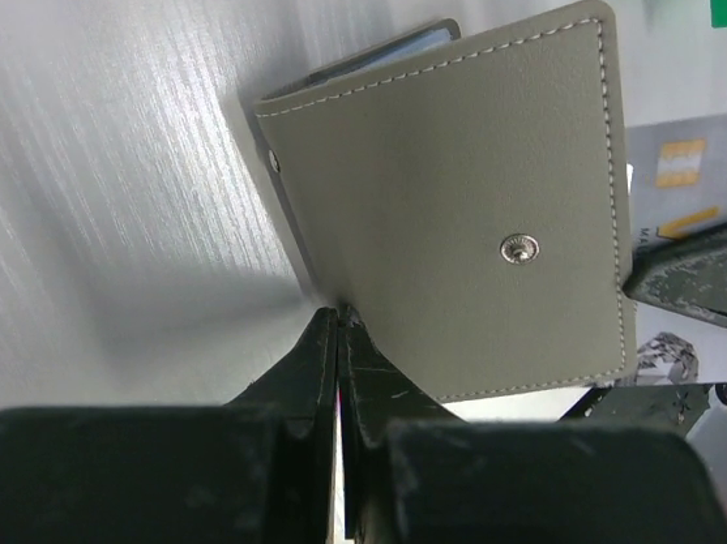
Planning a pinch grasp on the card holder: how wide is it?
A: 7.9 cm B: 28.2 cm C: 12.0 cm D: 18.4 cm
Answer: A
